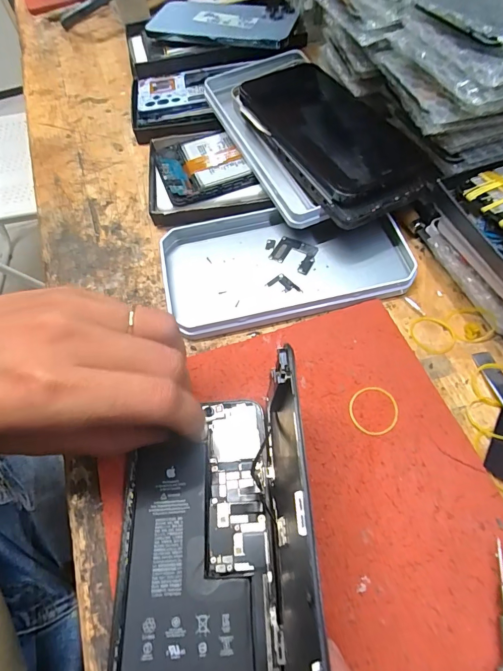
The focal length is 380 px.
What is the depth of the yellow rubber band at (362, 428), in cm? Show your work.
Endpoints: (348, 410), (399, 410)
Real span ≈ 3.0 cm
Span in pixels = 399 - 348 = 51 px
Distance = focal length × real span / span in pixels = 380 × 3.0 / 51 = 22.4 cm
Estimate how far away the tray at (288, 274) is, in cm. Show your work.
Endpoints: (163, 289), (403, 236)
Real span ≈ 18.3 cm
Span in pixels = √((403 - 163)² + (289 - 236)²) = 246 px
Distance = focal length × real span / span in pixels = 380 × 18.3 / 246 = 28.3 cm
